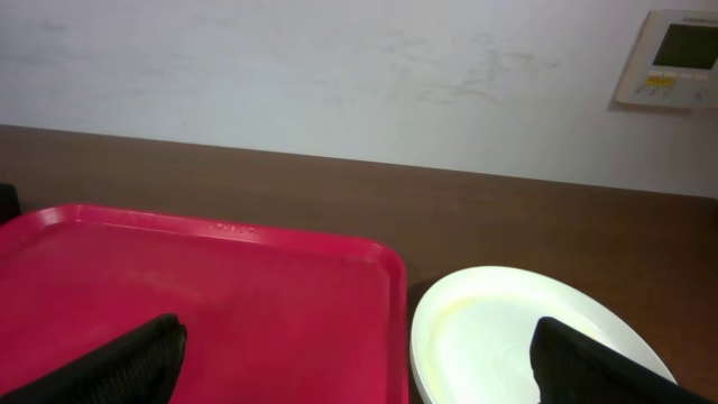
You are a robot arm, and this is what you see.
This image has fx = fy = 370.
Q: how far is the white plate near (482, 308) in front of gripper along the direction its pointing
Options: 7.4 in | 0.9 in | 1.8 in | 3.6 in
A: 7.4 in
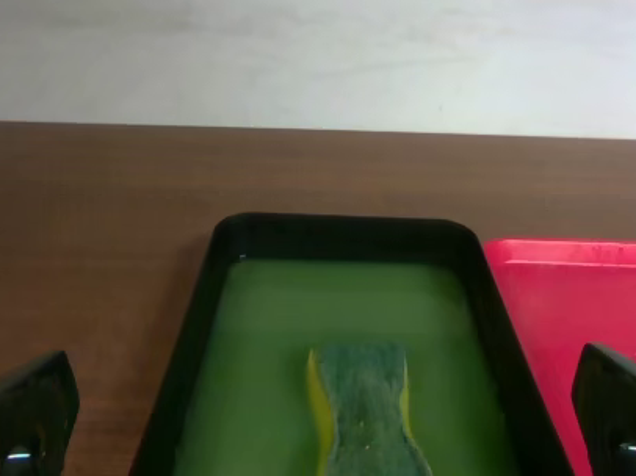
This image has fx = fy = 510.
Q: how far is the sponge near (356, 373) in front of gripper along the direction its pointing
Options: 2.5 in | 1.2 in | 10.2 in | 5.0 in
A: 5.0 in
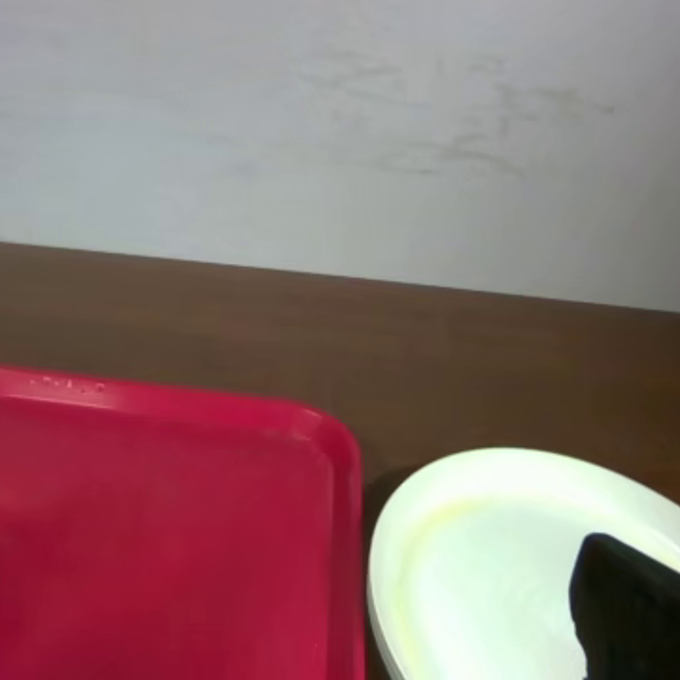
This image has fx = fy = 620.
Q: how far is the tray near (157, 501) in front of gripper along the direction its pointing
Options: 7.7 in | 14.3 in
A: 7.7 in
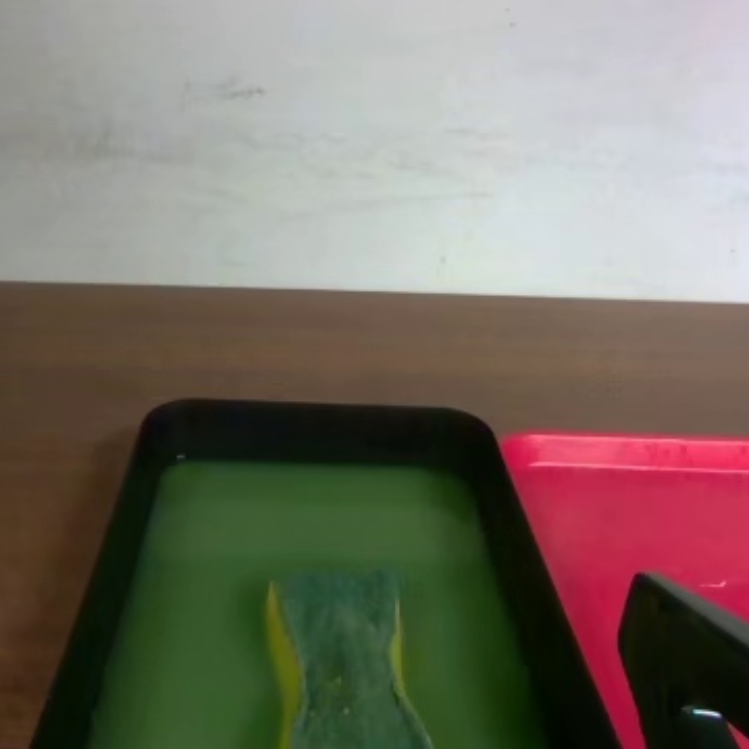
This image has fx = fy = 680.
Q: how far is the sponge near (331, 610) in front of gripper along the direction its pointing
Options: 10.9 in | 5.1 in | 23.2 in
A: 5.1 in
